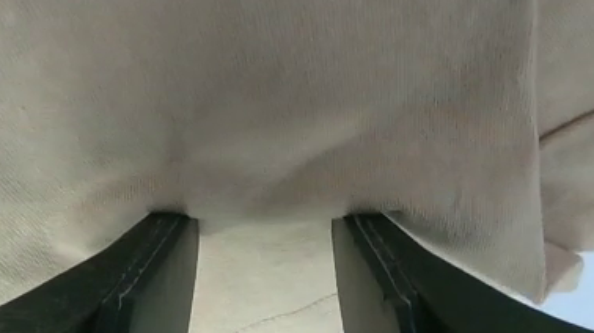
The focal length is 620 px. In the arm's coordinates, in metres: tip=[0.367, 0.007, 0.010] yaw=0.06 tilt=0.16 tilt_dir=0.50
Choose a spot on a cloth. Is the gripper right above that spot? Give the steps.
Cloth: at (261, 220)
Going straight down, the gripper lands at: (253, 204)
Error right in the picture: about 0.000 m
Error up in the picture: about 0.008 m (as if seen from straight overhead; perspective puts the point's pixel below the landing spot)
Picture right, in the arm's axes = (cos(yaw), sin(yaw)) = (cos(0.06), sin(0.06)) = (0.998, 0.060)
Picture up, in the arm's axes = (-sin(yaw), cos(yaw)) = (-0.060, 0.998)
Move = error right * picture right + error up * picture up = 0.000 * (0.998, 0.060) + 0.008 * (-0.060, 0.998) = (0.000, 0.008) m
New position = tip + move = (0.367, 0.007) + (0.000, 0.008) = (0.367, 0.015) m
Distance to move = sqrt(0.000^2 + 0.008^2) = 0.008 m
Lined up (within 0.02 m)? 0.008 < 0.02, so yes
